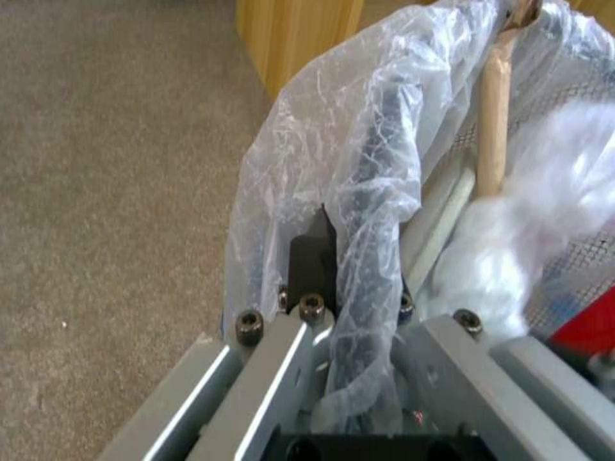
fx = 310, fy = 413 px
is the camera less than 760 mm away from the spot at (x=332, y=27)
Yes.
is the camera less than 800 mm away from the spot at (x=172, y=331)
Yes.
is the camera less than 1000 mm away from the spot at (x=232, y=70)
Yes.
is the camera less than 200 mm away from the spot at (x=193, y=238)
No.
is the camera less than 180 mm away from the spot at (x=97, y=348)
No.
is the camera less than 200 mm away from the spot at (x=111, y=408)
No.
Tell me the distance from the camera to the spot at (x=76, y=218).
Approx. 412 mm.
